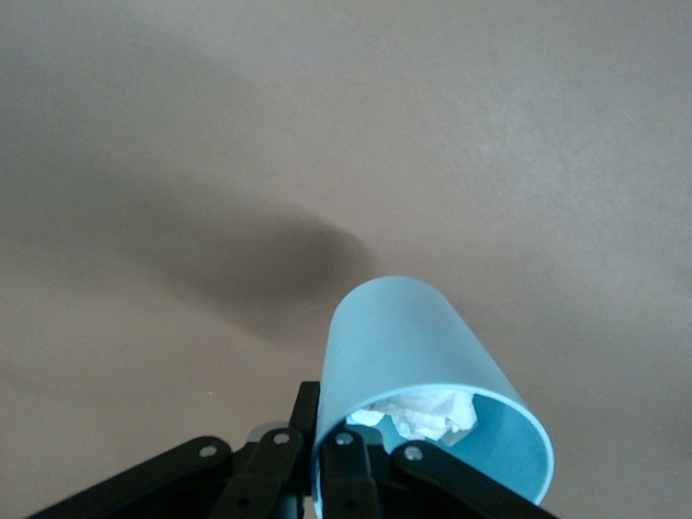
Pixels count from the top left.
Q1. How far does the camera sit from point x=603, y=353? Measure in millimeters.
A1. About 282 millimeters.

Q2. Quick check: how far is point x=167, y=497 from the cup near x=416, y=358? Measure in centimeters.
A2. About 7.2 centimeters.

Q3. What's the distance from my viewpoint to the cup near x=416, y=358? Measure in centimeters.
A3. About 12.1 centimeters.

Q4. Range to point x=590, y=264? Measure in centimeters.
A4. About 26.0 centimeters.

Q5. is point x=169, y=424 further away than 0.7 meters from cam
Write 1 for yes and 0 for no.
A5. 0

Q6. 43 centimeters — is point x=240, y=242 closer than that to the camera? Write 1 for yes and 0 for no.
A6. 1

